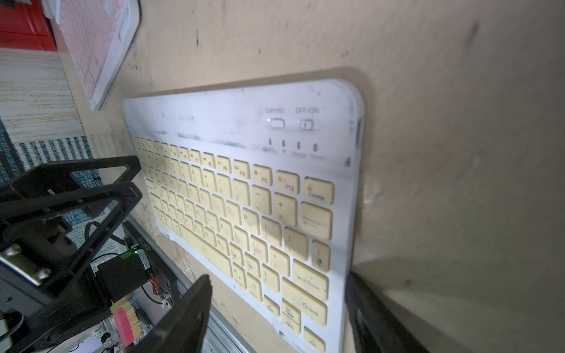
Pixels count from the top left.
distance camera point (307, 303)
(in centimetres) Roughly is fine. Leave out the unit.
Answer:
11
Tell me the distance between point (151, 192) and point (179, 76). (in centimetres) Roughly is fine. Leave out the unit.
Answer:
16
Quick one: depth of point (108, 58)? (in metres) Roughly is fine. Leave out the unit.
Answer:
0.20
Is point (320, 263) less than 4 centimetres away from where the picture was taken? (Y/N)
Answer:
N
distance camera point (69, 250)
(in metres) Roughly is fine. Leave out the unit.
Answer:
0.16
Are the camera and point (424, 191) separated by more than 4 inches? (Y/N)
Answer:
N
